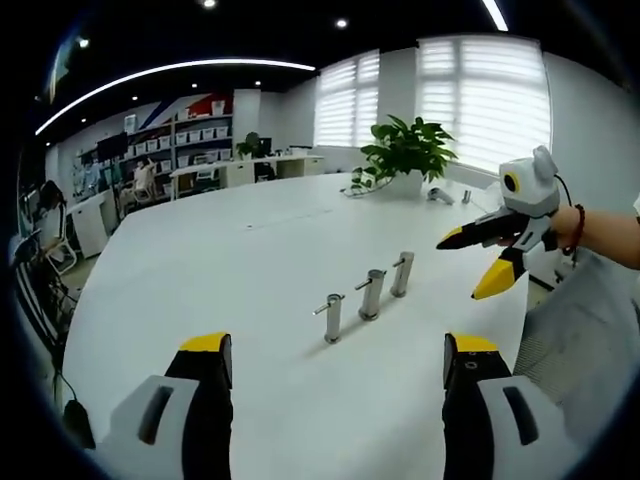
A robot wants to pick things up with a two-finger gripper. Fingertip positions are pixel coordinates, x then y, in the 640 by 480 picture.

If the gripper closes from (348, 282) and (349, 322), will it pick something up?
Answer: No

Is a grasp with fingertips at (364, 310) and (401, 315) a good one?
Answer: No

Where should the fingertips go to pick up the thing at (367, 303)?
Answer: [[354, 293], [388, 298]]

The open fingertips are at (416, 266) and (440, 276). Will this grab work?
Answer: No

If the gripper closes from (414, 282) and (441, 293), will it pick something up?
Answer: No

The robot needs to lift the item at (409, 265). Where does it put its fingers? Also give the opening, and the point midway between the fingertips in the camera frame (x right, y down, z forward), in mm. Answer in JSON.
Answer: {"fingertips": [[391, 263], [410, 284]], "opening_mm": 54, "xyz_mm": [93, 41, 284]}

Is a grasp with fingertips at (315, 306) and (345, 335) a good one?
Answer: Yes

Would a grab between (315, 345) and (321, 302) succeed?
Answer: Yes

